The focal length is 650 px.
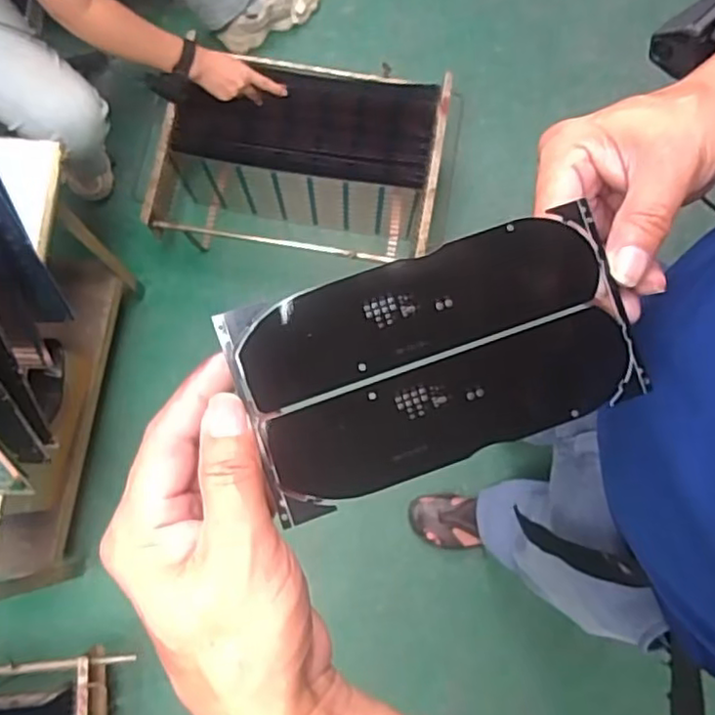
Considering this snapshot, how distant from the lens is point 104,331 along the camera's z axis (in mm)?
1259

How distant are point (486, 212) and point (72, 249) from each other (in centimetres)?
90.0

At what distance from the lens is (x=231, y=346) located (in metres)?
0.25

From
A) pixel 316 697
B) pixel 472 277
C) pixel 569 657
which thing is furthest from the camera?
pixel 569 657

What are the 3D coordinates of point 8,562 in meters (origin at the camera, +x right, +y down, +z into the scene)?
(-0.618, 0.362, 1.140)

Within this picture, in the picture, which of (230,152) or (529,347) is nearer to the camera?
(529,347)

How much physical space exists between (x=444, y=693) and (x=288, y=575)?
4.155 feet

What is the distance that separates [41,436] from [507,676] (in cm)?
103.8

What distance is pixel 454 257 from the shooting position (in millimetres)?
268

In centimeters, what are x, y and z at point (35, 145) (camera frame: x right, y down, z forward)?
(-46.4, -30.6, 91.6)

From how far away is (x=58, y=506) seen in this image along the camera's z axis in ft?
3.92

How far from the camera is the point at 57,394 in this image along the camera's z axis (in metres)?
0.96

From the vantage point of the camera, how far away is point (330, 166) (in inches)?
47.76

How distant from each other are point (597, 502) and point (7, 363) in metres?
0.62

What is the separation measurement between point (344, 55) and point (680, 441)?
1484 millimetres

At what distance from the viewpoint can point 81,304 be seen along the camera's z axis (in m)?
1.25

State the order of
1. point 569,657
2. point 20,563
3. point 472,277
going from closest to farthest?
point 472,277 → point 20,563 → point 569,657

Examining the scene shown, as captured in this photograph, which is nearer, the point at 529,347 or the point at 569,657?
the point at 529,347

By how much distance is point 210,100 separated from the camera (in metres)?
1.17

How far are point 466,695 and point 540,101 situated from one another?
53.05 inches

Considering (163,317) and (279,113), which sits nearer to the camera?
(279,113)

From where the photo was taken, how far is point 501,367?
26.8 cm

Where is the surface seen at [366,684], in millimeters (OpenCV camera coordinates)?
(18, 658, 1315)
